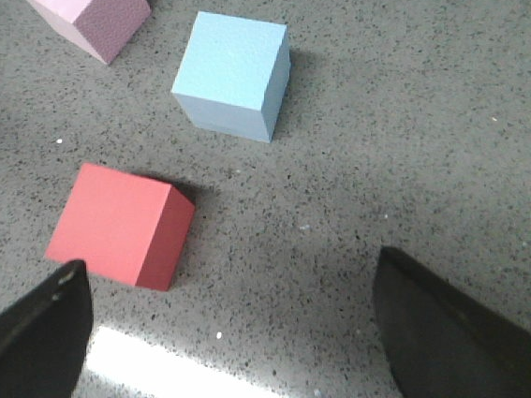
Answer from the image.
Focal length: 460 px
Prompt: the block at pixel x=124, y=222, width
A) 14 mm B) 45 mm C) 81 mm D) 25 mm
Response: C

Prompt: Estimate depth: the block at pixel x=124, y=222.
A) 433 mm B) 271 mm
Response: B

